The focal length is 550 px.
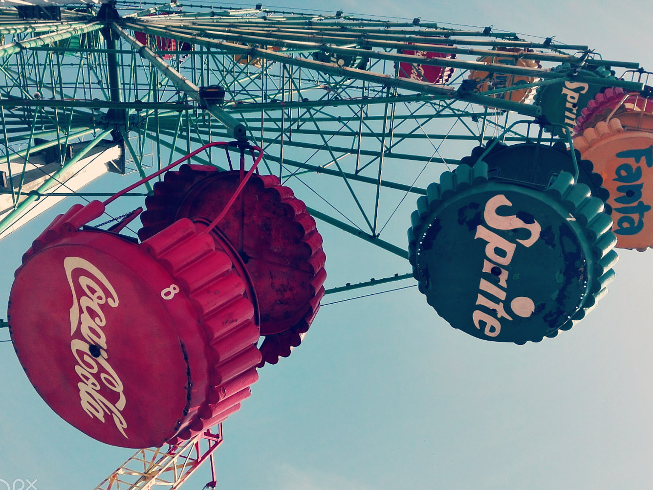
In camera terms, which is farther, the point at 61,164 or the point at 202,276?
the point at 61,164

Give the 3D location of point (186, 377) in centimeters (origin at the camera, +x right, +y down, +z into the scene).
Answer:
(-206, 196, 794)

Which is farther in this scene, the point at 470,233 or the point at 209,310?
the point at 470,233

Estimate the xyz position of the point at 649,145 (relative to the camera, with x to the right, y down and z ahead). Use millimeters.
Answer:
(9473, -2911, 16542)

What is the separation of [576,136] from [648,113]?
251cm

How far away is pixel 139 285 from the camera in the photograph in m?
7.87

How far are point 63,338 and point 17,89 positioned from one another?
3297 centimetres

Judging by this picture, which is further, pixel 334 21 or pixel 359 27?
pixel 334 21

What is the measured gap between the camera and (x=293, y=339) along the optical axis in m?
11.9

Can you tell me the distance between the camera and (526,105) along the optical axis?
11.3 m

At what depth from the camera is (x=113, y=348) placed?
322 inches

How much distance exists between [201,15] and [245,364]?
34.3 metres

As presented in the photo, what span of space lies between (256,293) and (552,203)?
6.08 m

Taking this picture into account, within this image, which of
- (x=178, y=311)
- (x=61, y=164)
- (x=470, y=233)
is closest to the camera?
(x=178, y=311)

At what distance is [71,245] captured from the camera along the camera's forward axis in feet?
27.0

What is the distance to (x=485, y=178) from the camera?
428 inches

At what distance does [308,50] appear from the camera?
19546 millimetres

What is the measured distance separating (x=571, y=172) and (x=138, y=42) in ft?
58.0

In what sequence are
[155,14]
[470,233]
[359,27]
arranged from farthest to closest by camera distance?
1. [155,14]
2. [359,27]
3. [470,233]

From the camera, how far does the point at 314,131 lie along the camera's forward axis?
882 inches

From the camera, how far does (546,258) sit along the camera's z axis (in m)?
10.7

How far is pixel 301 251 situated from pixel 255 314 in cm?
176

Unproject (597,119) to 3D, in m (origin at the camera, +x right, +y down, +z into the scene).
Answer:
(9.36, -4.33, 19.44)
